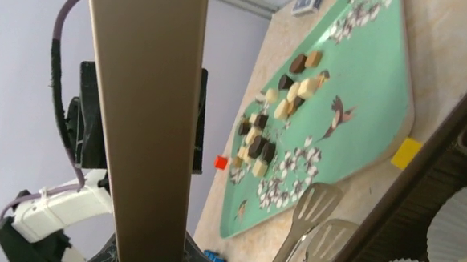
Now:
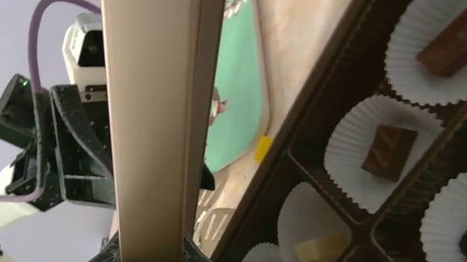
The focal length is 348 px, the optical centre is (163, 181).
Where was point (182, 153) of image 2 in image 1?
moved
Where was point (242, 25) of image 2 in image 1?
[381, 29]
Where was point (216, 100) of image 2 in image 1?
[337, 110]
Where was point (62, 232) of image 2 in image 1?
hidden
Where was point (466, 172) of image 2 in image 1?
out of view
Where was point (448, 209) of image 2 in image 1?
out of view
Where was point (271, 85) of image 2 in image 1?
[419, 87]
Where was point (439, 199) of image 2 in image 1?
out of view
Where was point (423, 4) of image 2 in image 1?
out of view
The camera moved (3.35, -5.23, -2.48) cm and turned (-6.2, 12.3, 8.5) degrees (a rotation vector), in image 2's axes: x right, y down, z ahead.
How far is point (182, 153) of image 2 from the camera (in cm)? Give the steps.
In image 1: it moved, so can't triangulate
Depth by eye: about 7.6 cm
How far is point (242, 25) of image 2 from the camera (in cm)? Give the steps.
In image 1: (381, 29)
Lens distortion: small
Corrected for the turn = (381, 29) rotated by (6.2, -12.3, -8.5) degrees = (272, -25)
Shift in y = -25 - 25 = -50 px
Pixels from centre = -25 - 181 = -206 px
Depth = (focal length * move down - pixels from centre * move ahead) / shift = (348 * (-5.23) - (-206) * (-2.48)) / (-50) = (-1820.04 - 510.88) / (-50) = -2330.92 / (-50) = 46.6 cm
